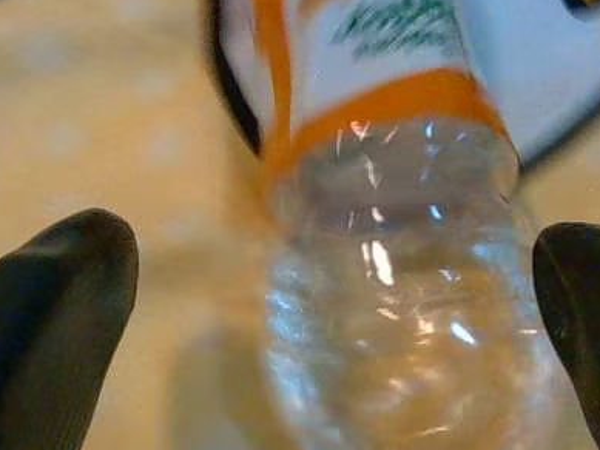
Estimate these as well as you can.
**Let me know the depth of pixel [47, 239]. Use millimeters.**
85 millimetres

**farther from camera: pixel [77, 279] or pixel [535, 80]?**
Pixel [535, 80]

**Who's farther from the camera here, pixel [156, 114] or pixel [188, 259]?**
Pixel [156, 114]

